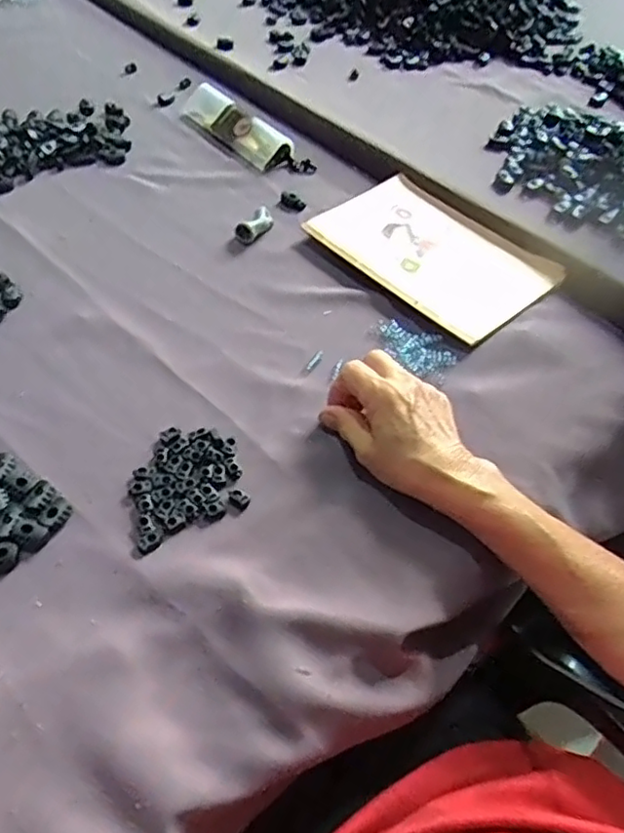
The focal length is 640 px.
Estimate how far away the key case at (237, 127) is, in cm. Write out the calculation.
Opposite edges: (190, 95), (286, 162)
True size ≈ 13.0 cm
Size in pixels = sqrt((286 - 190)^2 + (162 - 95)^2) = 117 px
Depth = focal length * true size / size in pixels = 640 * 13.0 / 117 = 71.1 cm
